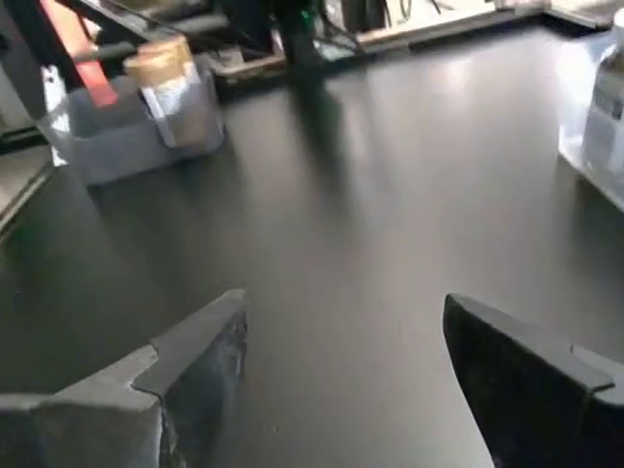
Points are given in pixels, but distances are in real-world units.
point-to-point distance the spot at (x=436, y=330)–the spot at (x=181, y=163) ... 38.9cm
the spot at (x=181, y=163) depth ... 52.0cm
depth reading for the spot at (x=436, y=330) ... 24.5cm
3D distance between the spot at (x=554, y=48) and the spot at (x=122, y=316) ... 61.7cm
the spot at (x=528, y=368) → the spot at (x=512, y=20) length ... 79.7cm
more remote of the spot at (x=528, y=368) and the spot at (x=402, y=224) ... the spot at (x=402, y=224)
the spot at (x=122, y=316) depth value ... 31.4cm
